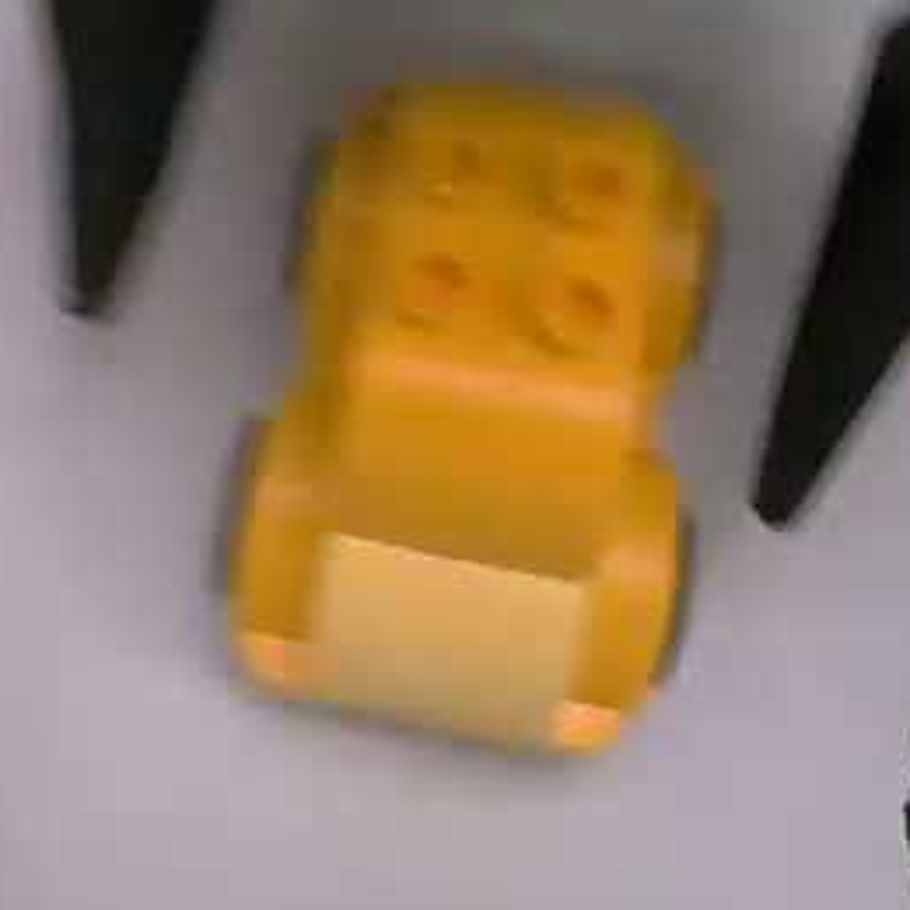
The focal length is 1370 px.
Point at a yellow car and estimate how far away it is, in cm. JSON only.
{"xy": [474, 428], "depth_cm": 15.9}
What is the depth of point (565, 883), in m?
0.183
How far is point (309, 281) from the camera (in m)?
0.192
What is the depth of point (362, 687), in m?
0.169
